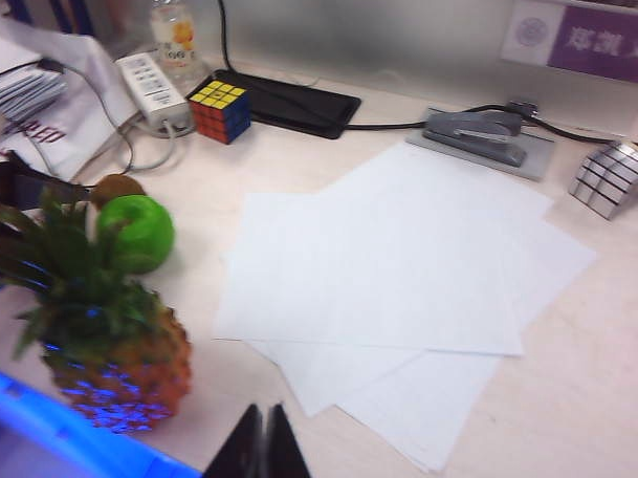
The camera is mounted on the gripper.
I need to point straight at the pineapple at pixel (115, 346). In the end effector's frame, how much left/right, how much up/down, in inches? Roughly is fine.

5 to the left; 6 down

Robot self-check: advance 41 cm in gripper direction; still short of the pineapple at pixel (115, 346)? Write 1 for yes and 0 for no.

0

